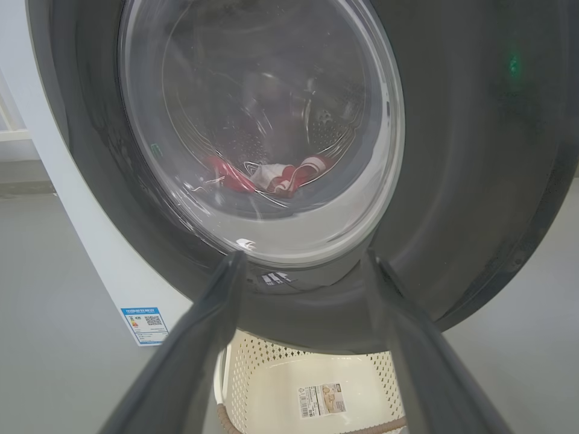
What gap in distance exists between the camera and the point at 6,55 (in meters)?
0.301

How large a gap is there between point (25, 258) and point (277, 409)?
828 mm

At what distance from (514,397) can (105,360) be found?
2.443 feet

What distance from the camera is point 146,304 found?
52.3cm

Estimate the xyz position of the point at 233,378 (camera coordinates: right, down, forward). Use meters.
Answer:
(-0.083, 0.236, 0.440)

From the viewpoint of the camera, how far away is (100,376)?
561mm

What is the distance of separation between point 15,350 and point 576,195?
165.3 centimetres

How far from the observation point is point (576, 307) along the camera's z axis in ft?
2.013

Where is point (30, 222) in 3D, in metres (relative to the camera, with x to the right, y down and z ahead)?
(-0.831, 0.016, 0.955)

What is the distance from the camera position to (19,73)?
1.022 feet

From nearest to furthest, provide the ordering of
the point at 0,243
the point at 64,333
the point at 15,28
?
the point at 15,28 < the point at 64,333 < the point at 0,243

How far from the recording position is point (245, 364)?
0.510 metres

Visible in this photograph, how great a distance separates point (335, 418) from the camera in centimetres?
46.4

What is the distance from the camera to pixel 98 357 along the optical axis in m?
0.593

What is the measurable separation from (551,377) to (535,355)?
0.140 feet

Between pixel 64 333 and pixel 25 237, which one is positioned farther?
pixel 25 237

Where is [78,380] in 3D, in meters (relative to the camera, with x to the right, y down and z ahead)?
(-0.393, 0.304, 0.556)

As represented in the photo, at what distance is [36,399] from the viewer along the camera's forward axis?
0.530 meters

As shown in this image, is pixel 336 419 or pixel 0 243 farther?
pixel 0 243

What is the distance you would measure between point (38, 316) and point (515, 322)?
104.9cm

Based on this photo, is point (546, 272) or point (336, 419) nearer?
point (336, 419)

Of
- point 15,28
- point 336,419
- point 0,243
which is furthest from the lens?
point 0,243

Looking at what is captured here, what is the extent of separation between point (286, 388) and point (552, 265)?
2.414 feet
